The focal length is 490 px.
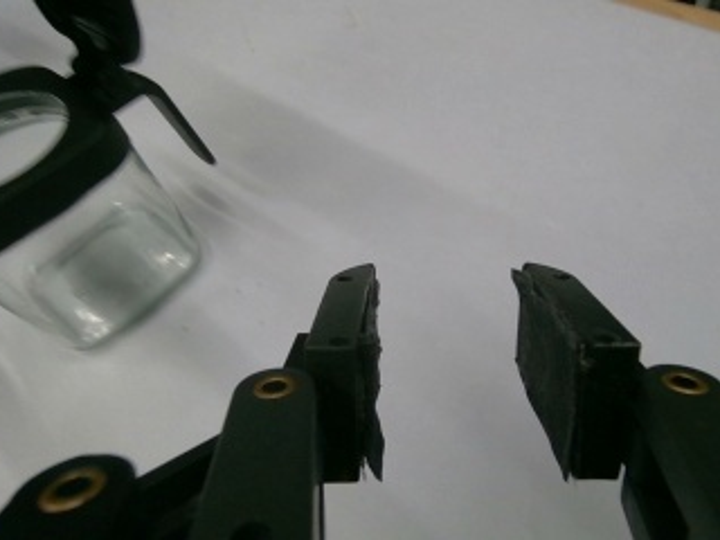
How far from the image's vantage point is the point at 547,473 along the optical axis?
16.6 centimetres

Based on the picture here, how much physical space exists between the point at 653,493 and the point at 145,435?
0.186 m

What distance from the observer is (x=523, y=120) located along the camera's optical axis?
26.9 centimetres

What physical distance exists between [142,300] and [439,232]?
0.449 ft

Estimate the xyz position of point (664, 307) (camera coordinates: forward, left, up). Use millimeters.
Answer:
(193, -128, -16)

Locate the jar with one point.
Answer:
[66, 221]

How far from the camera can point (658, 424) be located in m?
0.060

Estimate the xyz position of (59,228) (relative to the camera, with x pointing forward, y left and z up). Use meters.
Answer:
(0.174, 0.101, 0.014)

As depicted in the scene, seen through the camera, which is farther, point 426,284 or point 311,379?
point 426,284

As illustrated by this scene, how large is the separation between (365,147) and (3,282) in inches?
6.85

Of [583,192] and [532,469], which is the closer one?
[532,469]

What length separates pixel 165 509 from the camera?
0.065 meters

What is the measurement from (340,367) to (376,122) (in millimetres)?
235

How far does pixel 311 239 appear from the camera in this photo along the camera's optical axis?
0.795ft

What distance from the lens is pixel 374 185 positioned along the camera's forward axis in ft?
0.841

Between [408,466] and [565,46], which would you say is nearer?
[408,466]

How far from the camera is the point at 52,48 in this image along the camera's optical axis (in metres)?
0.387

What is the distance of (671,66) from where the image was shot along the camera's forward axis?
277 mm
